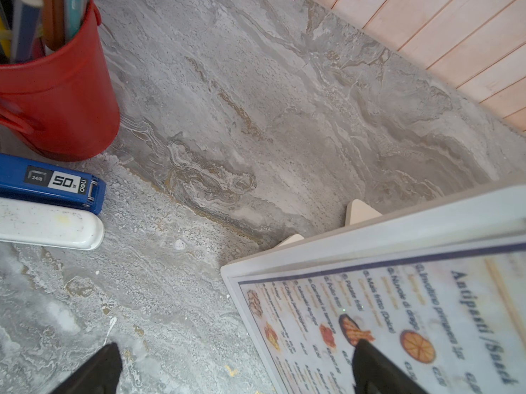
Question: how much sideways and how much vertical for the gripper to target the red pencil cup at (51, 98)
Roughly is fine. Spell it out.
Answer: One hundred fourteen millimetres to the left / eighty-three millimetres up.

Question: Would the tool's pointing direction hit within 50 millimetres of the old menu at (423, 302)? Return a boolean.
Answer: False

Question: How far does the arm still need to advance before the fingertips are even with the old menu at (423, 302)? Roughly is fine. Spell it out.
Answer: Twenty-five millimetres.

